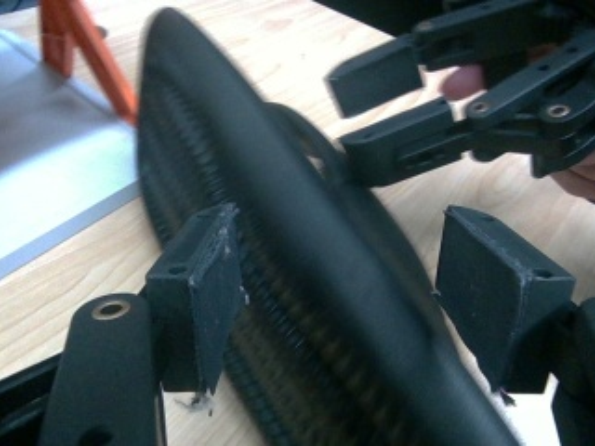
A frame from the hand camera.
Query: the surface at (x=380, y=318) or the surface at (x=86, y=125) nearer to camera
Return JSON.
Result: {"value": "surface at (x=380, y=318)"}
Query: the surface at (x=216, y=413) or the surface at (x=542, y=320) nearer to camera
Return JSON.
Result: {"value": "surface at (x=542, y=320)"}
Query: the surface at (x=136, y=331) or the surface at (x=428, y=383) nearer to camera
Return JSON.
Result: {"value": "surface at (x=136, y=331)"}
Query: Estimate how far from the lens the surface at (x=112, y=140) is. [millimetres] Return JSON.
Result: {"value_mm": 282}
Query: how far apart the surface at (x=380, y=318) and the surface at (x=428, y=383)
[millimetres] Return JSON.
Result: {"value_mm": 18}
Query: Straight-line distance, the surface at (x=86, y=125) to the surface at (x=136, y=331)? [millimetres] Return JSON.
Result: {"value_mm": 273}
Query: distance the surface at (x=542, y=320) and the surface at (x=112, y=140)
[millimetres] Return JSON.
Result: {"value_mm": 282}
